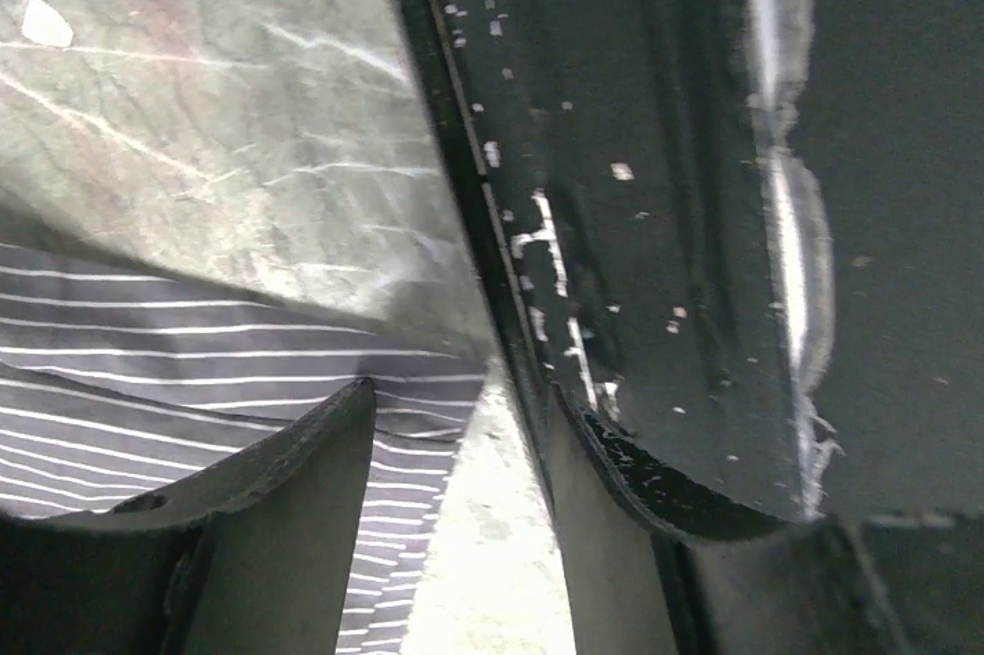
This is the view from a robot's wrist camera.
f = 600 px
Distance from the fingertips to the navy striped garment at 93,375: 95 millimeters.
